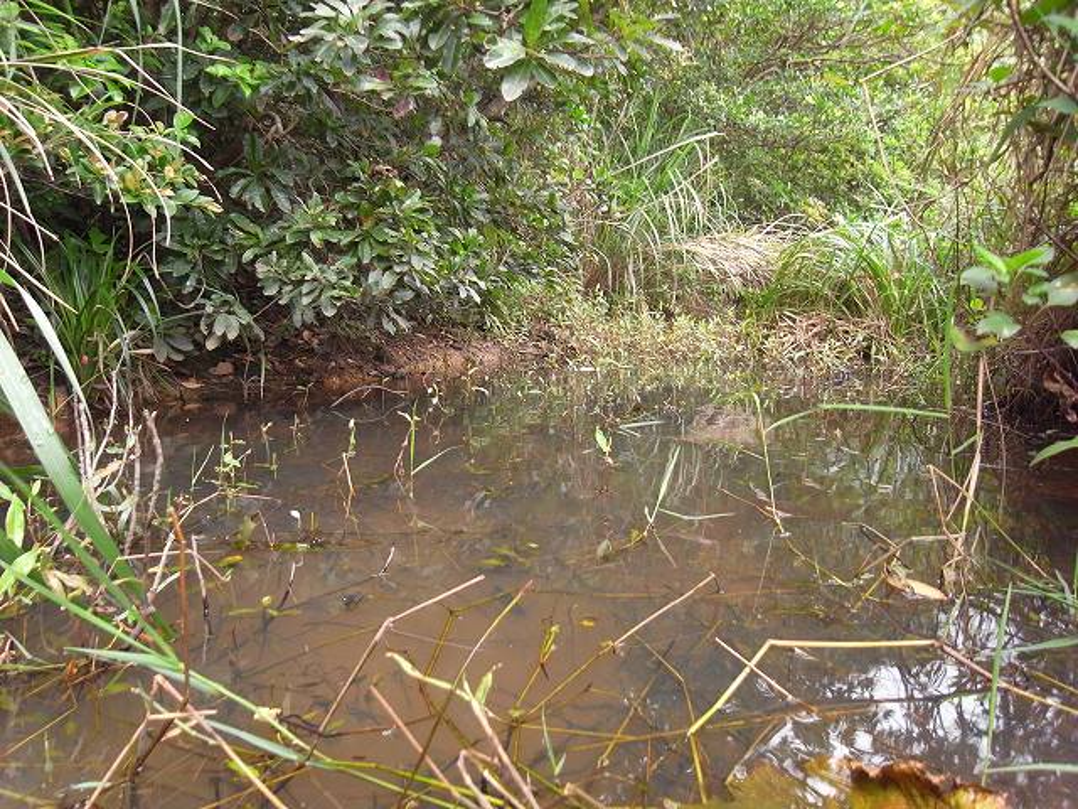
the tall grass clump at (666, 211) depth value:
14.4 ft
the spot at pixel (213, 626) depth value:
4.6 ft
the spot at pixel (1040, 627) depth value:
4.6 ft
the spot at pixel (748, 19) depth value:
17.3 ft
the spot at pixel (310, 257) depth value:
8.0 ft
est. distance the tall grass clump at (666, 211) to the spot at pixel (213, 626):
11.2 ft
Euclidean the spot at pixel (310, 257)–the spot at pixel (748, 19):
12.4 ft
